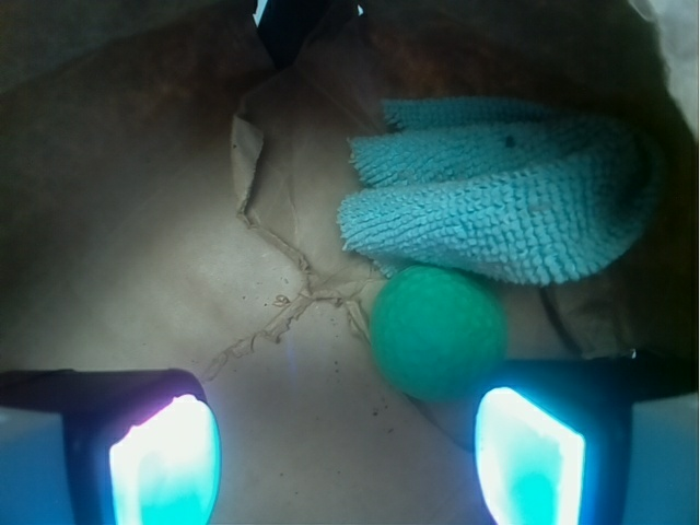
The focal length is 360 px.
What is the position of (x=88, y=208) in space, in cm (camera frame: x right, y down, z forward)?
(-8.8, -2.2, 12.6)

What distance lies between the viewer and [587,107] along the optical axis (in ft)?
0.257

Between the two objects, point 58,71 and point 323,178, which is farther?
point 323,178

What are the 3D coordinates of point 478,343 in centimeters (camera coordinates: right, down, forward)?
(3.7, 2.0, 9.2)

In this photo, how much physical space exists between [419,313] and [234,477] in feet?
0.291

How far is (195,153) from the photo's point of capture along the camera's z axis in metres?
0.132

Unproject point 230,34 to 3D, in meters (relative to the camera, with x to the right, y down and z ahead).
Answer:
(-0.034, -0.078, 0.117)

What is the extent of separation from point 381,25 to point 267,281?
3.66 inches

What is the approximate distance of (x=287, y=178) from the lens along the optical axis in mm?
125

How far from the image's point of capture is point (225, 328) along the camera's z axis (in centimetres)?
13.1

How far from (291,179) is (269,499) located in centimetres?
11.1

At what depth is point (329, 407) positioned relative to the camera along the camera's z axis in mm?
126

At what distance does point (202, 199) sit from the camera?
0.438ft

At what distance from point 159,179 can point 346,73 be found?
0.254 ft

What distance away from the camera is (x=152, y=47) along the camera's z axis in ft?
0.343

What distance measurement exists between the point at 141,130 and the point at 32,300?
0.077 meters

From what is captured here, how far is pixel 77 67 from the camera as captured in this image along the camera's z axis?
0.303 feet

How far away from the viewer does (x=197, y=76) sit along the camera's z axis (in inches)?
4.86

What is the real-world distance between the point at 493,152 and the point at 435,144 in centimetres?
1.6

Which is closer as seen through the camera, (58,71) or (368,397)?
(58,71)
